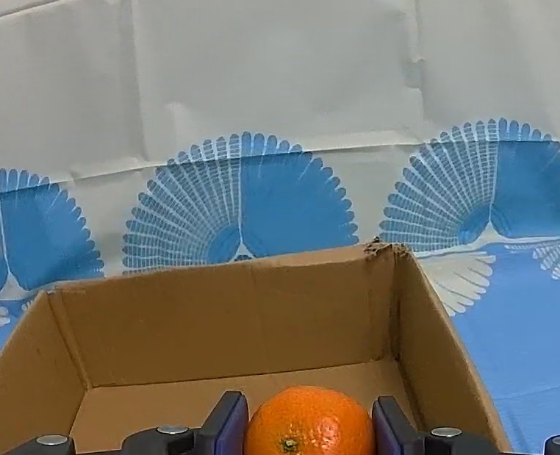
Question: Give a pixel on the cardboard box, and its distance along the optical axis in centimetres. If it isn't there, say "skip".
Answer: (236, 313), 41.3cm

